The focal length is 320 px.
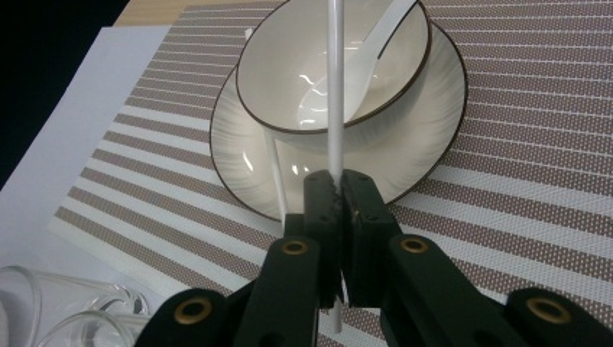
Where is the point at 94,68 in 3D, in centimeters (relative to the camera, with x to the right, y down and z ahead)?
(-27.6, -13.8, 40.7)

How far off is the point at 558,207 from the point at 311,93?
0.543 ft

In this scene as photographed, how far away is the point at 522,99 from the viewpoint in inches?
8.05

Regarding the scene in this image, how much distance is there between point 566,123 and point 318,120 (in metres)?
0.152

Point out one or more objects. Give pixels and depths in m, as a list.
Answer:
- striped mat (526,166): 0.187 m
- bowl (289,65): 0.223 m

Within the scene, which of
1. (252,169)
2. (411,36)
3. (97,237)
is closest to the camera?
(411,36)

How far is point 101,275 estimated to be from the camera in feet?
0.873

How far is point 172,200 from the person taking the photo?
0.891 ft

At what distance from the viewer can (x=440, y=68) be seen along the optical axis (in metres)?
0.207

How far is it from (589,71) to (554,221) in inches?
4.08

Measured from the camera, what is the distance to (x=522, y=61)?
8.44 inches

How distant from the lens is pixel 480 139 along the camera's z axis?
203mm

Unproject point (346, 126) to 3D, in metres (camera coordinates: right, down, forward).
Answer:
(0.020, -0.024, 0.155)

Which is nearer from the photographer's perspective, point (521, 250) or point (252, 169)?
point (521, 250)

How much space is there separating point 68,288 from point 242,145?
14.6 centimetres

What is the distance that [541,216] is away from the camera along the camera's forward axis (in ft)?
0.574

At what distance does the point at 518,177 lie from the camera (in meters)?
0.187

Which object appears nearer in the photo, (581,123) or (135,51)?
(581,123)
